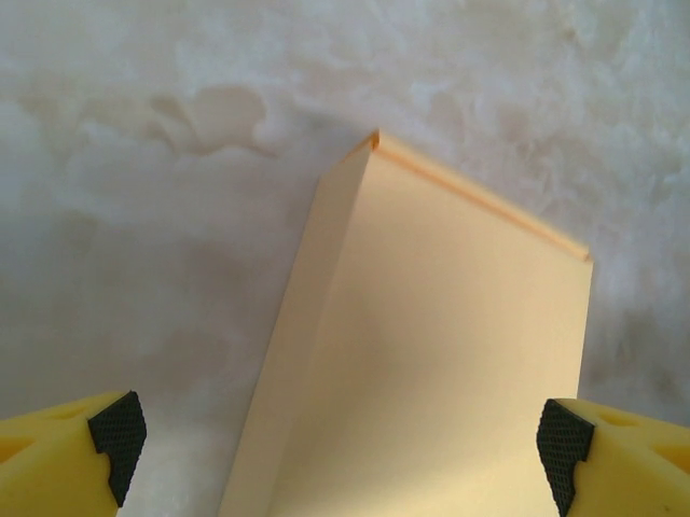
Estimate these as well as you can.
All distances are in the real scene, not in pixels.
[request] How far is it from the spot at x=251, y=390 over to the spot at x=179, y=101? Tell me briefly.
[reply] Around 10.2 cm.
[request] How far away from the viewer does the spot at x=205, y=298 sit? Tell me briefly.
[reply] Somewhere near 14.1 cm.
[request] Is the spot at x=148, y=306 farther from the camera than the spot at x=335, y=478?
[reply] Yes
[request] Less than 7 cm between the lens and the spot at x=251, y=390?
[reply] No
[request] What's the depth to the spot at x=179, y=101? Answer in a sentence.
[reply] That's 14.5 cm.
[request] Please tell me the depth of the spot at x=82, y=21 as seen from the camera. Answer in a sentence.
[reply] I'd say 13.5 cm.
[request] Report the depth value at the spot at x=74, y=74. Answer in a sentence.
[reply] The spot at x=74, y=74 sits about 13.2 cm away.
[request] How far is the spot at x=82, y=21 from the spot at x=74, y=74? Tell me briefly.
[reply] About 1.9 cm.
